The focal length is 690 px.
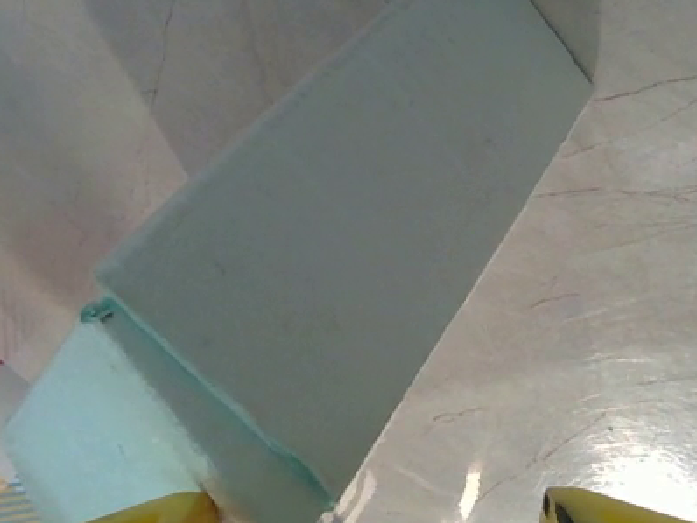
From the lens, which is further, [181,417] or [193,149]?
[193,149]

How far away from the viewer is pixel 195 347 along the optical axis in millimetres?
83

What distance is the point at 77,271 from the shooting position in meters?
0.379

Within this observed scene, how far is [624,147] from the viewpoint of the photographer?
14.7 cm

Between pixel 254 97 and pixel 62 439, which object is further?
pixel 254 97

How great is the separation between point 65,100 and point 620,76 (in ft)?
0.662

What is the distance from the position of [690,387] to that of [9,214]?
339mm

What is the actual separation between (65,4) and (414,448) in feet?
0.736

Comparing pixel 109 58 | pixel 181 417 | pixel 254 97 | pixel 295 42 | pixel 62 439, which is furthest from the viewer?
pixel 109 58

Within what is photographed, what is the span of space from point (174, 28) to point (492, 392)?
0.522ft

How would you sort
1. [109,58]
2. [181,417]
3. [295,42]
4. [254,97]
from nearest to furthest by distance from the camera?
[181,417] < [295,42] < [254,97] < [109,58]

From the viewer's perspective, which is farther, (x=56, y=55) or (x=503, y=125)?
(x=56, y=55)

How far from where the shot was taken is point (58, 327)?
47.7 cm

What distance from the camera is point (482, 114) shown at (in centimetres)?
11.7

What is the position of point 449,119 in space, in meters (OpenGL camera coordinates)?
(0.017, 0.023, -0.112)

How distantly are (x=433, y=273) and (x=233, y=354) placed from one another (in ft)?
0.110

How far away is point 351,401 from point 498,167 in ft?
0.160

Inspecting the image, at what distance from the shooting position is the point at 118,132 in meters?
0.253

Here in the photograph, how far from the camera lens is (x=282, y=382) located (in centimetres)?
8.7

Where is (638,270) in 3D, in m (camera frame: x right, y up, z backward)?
(0.072, -0.002, -0.169)

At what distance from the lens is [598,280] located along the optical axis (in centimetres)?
17.8

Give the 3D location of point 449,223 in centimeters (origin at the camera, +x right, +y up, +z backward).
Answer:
(1.6, 0.6, -10.7)

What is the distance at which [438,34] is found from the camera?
0.381ft
